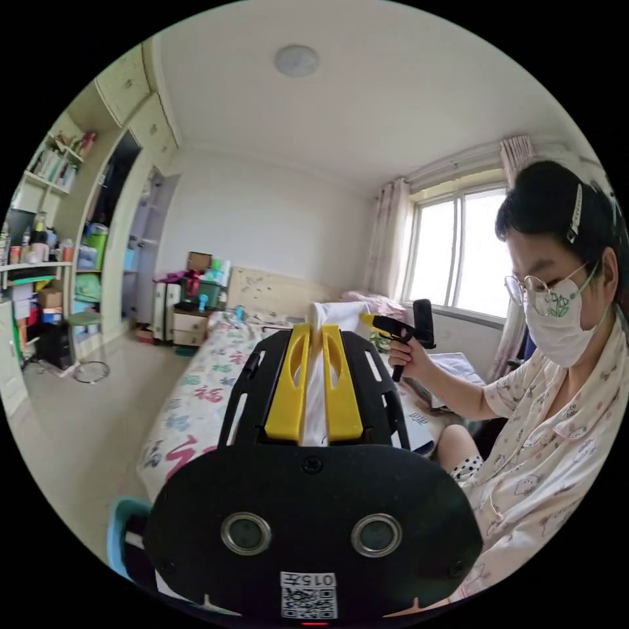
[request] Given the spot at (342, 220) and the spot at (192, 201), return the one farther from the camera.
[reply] My answer is the spot at (342, 220).
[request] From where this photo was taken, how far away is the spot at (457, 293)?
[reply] Roughly 254 cm from the viewpoint.
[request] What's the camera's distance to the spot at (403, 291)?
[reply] Around 357 cm.
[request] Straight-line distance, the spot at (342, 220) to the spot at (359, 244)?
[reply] approx 72 cm
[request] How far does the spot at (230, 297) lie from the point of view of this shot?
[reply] Around 336 cm.
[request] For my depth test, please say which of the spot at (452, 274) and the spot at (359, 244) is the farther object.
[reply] The spot at (359, 244) is further away.
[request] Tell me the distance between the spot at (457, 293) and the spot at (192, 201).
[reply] Just about 515 cm.
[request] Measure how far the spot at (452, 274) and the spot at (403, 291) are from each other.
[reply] Estimated: 109 cm.
